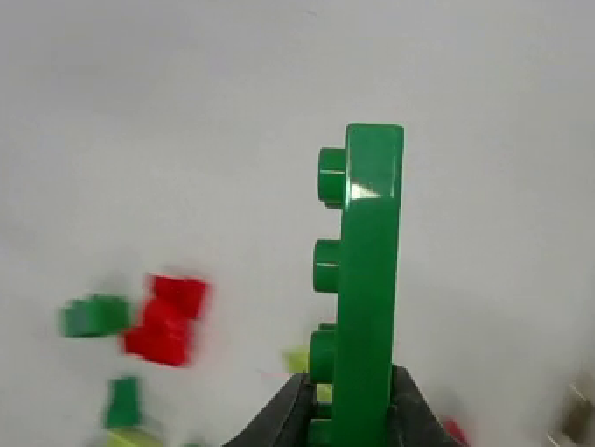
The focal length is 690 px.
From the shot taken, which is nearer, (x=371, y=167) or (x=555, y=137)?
(x=371, y=167)

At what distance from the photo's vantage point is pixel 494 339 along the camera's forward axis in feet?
1.114

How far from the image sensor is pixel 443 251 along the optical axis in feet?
1.182

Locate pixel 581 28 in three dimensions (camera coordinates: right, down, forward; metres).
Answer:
(0.141, -0.096, 0.339)

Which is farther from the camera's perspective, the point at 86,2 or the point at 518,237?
the point at 86,2

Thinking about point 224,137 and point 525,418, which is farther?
point 224,137

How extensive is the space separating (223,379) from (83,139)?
0.673ft

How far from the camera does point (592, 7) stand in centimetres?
33.8

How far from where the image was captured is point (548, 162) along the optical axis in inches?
13.32

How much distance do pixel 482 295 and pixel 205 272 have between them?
0.178m

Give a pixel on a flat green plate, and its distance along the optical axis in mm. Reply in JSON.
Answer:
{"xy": [373, 291], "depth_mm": 114}

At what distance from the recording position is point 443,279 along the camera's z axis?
1.175 ft

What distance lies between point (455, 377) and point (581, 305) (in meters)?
0.074

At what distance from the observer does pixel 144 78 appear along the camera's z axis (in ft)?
1.605

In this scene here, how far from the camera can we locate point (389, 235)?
11.4 centimetres

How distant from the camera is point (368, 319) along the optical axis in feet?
0.373

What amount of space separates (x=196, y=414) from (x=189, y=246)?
0.347 feet

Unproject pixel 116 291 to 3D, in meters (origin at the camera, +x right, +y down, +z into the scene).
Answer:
(-0.121, 0.047, 0.478)
